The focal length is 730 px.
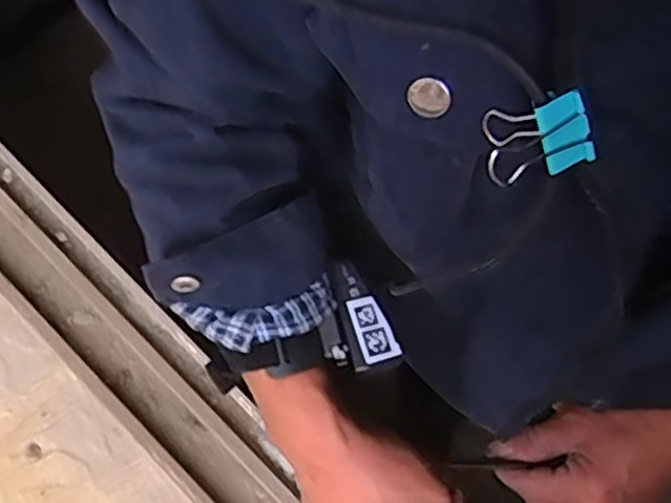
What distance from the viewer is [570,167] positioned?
0.246 metres

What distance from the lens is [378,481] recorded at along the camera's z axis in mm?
404

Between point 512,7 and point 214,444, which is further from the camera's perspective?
point 214,444

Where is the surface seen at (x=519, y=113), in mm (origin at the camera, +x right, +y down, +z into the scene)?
(63, -47, 250)

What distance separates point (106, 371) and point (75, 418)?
4.3 centimetres

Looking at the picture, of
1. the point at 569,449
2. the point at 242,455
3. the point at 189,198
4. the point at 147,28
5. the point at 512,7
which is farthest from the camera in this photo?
the point at 242,455

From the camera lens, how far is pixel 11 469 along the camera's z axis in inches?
21.74

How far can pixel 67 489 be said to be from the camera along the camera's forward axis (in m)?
0.551

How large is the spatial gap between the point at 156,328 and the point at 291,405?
221 mm

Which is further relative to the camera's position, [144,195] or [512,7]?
[144,195]

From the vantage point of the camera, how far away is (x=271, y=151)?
40.0cm

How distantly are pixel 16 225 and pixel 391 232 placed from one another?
0.359 metres

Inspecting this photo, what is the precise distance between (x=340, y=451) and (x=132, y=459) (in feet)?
0.766

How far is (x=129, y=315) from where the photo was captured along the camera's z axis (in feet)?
1.934

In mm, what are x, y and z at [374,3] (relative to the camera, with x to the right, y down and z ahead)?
(12, -79, 236)

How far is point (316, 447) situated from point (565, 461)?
184 millimetres

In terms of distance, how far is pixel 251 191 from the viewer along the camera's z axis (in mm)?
390

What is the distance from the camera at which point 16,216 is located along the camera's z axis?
0.595 m

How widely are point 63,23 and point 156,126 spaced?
112.6 cm

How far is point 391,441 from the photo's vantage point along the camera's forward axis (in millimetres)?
417

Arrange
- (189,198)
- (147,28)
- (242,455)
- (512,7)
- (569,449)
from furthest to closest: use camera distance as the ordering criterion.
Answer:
(242,455)
(569,449)
(189,198)
(147,28)
(512,7)

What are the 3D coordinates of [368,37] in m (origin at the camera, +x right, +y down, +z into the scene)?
(0.011, -0.071, 0.246)

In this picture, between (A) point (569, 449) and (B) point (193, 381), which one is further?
(B) point (193, 381)
